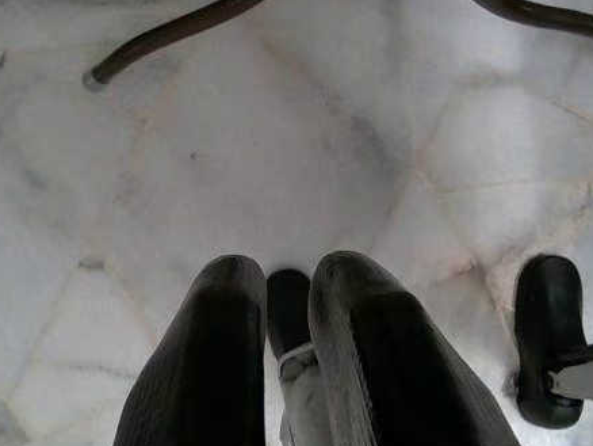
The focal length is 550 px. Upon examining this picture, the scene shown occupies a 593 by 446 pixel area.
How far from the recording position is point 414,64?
683 mm

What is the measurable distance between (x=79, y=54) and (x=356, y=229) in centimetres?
41.0

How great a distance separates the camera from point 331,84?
679mm

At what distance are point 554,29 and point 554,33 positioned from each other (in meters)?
0.120

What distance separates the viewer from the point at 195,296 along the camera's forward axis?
88mm

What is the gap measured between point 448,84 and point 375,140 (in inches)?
4.34

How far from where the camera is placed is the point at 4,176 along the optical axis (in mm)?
664

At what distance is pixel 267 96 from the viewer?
0.677 metres

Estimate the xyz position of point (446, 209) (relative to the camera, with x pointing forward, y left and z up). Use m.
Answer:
(0.672, -0.176, 0.016)

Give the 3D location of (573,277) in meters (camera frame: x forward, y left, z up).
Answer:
(0.645, -0.310, -0.062)

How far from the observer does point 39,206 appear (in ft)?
2.173

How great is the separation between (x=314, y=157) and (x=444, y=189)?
0.522 ft

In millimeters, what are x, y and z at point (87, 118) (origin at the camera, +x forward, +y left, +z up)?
(670, 263, 131)

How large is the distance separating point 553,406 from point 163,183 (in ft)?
1.665

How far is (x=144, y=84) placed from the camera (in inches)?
26.53

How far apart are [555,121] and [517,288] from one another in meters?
0.203

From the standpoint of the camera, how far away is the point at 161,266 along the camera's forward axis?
662 mm

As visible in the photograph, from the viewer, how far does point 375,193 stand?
0.672m
